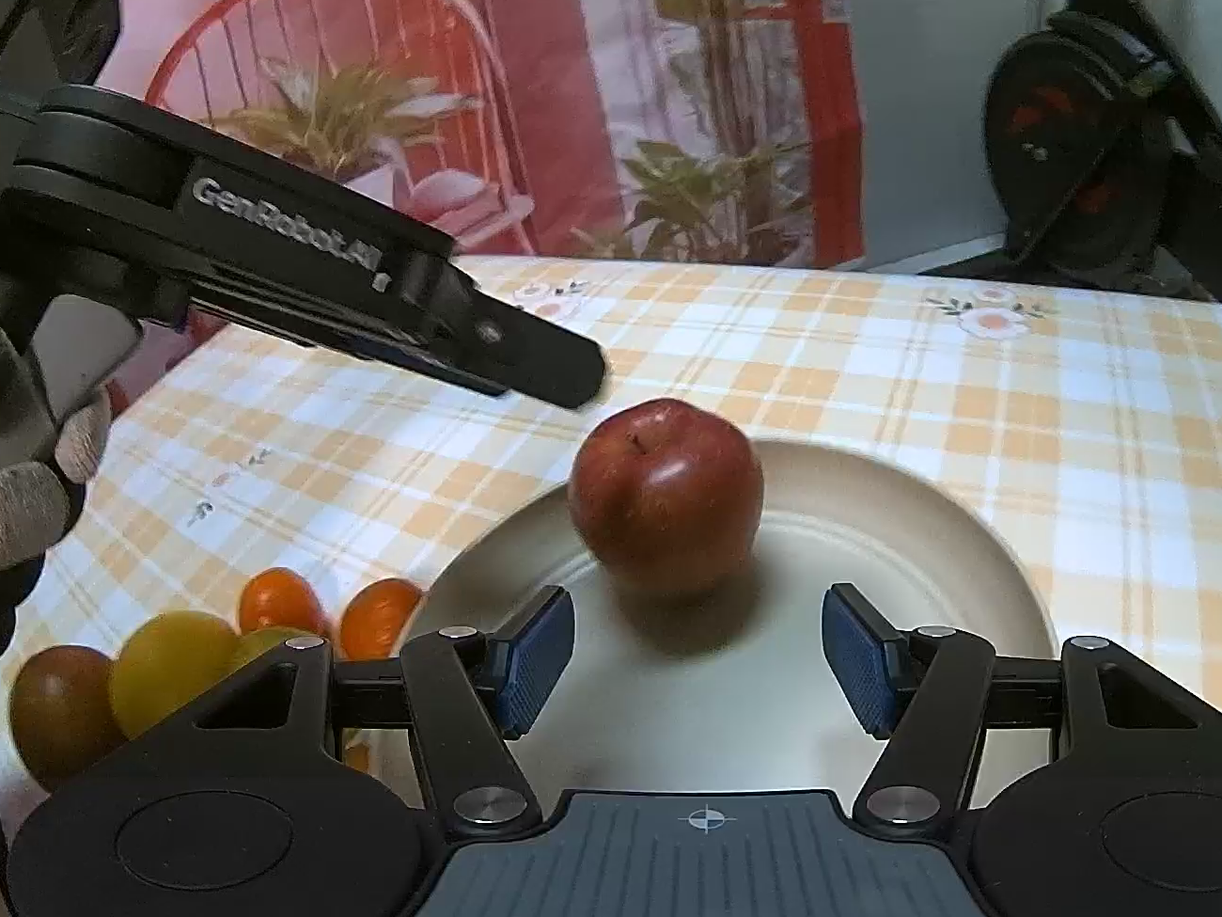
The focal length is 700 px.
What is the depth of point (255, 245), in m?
0.088
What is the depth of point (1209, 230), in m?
0.836
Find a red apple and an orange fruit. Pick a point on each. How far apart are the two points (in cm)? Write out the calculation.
Red apple: pixel (665, 483), depth ≈ 19.7 cm
Orange fruit: pixel (372, 624), depth ≈ 20.9 cm
Difference in the image plane ≈ 11.0 cm
Depth difference = 20.9 - 19.7 = 1.2 cm
Distance = √(difference in the image plane² + depth difference²) = √(11.0² + 1.2²) = 11.1 cm
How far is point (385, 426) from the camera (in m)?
0.354
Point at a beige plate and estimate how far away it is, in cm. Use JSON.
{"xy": [722, 696], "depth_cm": 19.9}
